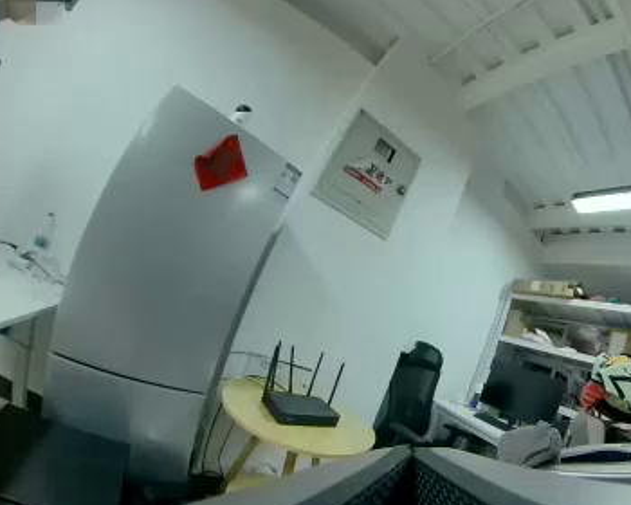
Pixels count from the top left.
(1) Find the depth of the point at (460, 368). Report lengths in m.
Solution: 1.984
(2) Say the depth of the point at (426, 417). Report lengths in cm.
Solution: 158.7
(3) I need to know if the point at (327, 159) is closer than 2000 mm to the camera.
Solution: Yes
